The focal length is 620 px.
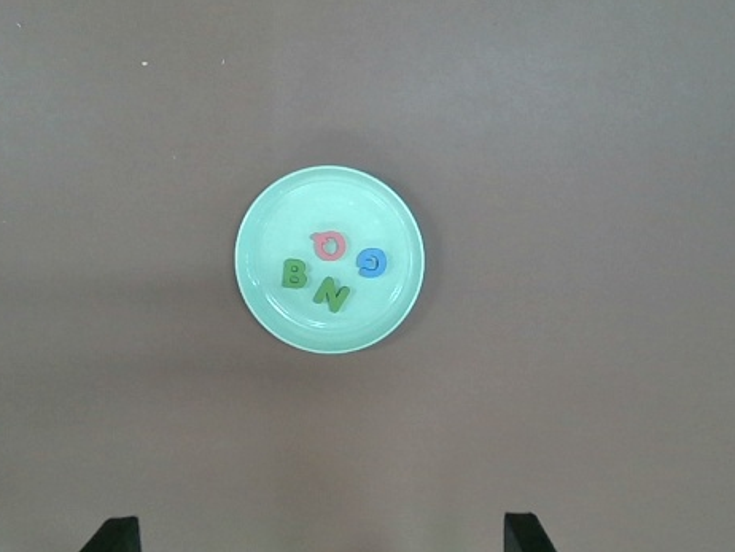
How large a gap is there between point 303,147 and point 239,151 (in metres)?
0.067

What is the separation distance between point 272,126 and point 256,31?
0.311ft

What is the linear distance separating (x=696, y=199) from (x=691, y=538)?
1.312 ft

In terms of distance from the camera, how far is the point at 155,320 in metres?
0.688

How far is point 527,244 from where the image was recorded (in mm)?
660

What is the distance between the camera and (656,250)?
0.657 metres

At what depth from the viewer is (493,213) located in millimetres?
656

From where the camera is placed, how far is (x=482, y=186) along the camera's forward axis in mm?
651

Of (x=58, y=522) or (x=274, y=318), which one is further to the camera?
(x=58, y=522)

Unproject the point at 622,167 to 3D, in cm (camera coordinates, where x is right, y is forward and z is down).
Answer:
(26.5, 64.3, -11.2)

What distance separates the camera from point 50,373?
70.3 centimetres

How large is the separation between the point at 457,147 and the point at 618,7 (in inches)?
8.07

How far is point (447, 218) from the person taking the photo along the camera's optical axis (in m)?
0.658

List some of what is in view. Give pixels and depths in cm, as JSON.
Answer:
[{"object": "green plate", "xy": [274, 221], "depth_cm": 65.9}]

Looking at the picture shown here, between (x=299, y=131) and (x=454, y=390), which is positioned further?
(x=454, y=390)

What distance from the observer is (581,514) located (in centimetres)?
71.4

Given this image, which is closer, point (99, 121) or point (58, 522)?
point (99, 121)

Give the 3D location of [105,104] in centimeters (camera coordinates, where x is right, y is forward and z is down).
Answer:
(-27.4, 64.8, -18.0)
